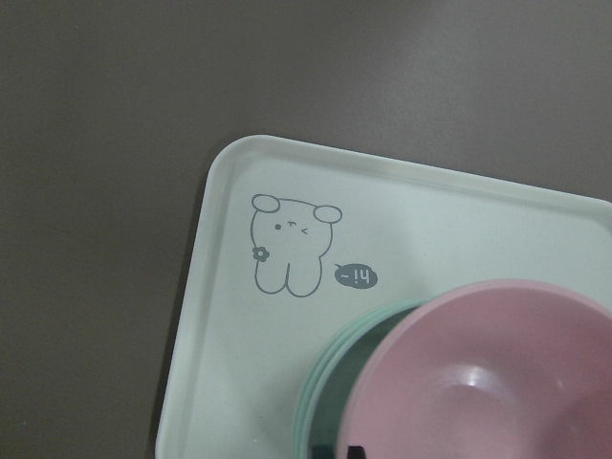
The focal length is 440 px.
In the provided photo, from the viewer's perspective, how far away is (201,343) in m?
0.266

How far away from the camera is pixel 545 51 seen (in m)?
0.350

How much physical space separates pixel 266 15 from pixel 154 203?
0.513ft

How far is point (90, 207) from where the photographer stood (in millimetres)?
272

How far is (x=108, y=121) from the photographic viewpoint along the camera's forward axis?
28.4 centimetres

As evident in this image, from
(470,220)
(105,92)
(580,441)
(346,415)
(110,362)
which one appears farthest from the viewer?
(470,220)

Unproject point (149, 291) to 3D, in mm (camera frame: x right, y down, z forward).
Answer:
(-95, 36, 268)

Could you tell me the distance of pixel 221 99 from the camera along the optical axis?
29.9 centimetres

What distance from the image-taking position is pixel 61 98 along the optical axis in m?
0.282

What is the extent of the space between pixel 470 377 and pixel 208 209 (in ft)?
0.579

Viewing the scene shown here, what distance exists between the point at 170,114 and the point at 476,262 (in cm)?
22.8

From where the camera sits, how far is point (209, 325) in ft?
0.882

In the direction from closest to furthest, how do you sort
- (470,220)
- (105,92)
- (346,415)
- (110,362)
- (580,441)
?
(346,415), (580,441), (110,362), (105,92), (470,220)

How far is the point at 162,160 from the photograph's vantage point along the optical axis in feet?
0.935

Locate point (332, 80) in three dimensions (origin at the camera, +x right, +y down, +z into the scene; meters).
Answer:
(0.018, -0.107, 0.315)

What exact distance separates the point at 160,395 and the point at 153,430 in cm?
1.9

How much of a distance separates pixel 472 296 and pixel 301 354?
12.2 cm

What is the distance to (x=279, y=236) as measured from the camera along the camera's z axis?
286 millimetres

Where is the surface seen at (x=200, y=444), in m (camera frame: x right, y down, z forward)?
(-0.061, 0.122, 0.256)

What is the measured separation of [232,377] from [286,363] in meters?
0.033

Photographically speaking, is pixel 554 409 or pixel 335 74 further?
pixel 335 74

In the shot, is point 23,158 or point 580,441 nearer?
point 580,441

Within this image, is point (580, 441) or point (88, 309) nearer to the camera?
point (580, 441)
